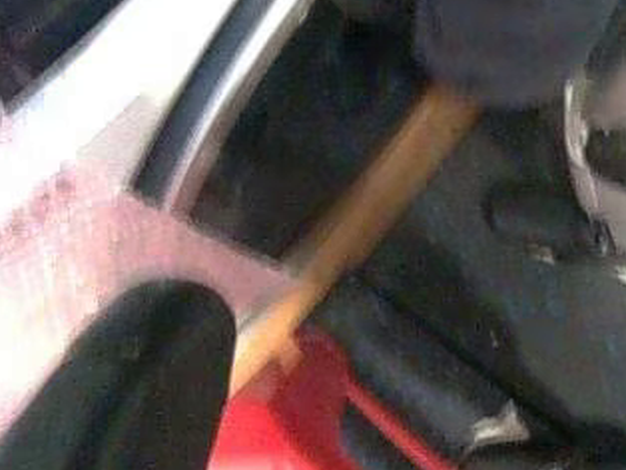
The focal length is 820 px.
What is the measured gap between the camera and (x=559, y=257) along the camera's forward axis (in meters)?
0.832

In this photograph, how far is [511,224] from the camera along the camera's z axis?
83.6 centimetres

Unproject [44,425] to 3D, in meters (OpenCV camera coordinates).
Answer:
(-0.021, 0.015, 0.070)

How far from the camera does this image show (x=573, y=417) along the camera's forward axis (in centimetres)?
80.3

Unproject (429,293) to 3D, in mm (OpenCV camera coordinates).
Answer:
(122, 61, 847)

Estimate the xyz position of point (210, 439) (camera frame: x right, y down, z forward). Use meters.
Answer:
(-0.012, 0.025, 0.103)

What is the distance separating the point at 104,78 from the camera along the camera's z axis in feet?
0.902

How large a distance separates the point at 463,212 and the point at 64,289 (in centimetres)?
60.1

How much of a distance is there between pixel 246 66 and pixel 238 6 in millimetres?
35

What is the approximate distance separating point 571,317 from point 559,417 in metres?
0.101

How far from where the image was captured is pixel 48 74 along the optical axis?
0.796 ft

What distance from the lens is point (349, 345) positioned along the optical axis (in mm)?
845

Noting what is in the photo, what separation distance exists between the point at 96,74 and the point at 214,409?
191 mm

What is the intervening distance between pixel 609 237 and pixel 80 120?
19.87 inches

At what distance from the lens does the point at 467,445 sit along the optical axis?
0.799m

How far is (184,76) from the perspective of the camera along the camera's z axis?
0.322 metres

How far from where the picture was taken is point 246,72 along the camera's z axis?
0.359 meters

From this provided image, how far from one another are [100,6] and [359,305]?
626 mm
